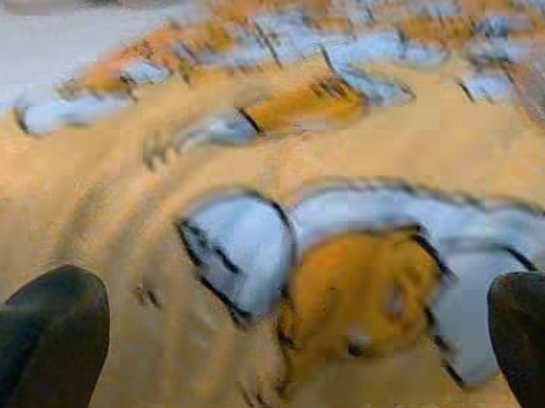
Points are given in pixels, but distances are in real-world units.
The segment joining pixel (x=316, y=36) and pixel (x=345, y=197) has a length of 0.567 metres.
Seen from the camera, pixel (x=434, y=63) lies at a depth of 0.752 metres.
Pixel (x=334, y=89) and pixel (x=345, y=197) differ in depth, and the closer of them is pixel (x=345, y=197).
Pixel (x=387, y=400) has a depth from the camera of 0.487 metres.
The depth of pixel (x=316, y=36) is 0.995 metres.
From the viewpoint of this photo, pixel (x=100, y=169) is 0.532 metres away.
The estimated distance from pixel (x=434, y=63) to pixel (x=100, y=169) is 0.448 metres.
The distance from the camera to pixel (x=370, y=34) is 0.954 metres.
